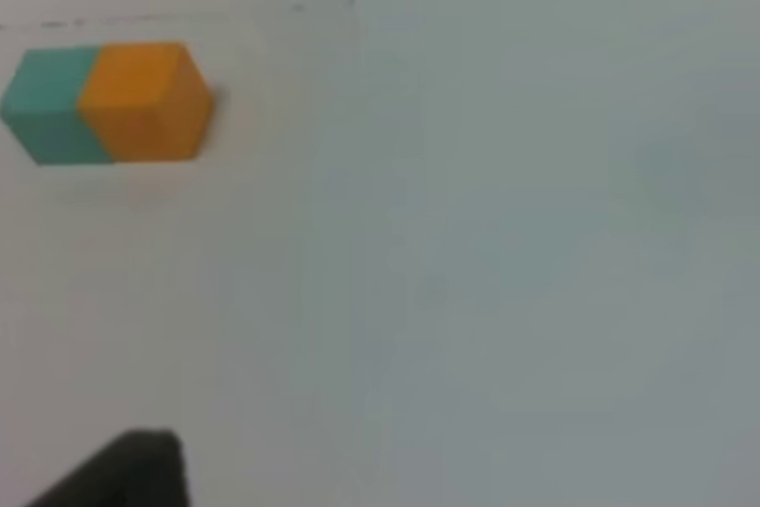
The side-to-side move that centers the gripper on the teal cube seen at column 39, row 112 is 20 centimeters left.
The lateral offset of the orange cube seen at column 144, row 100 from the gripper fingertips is 15 centimeters left.
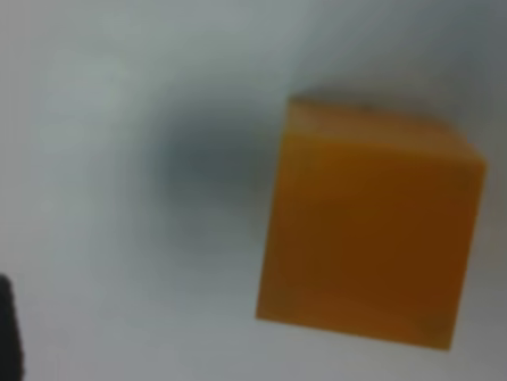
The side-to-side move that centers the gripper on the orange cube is 2 centimeters right.
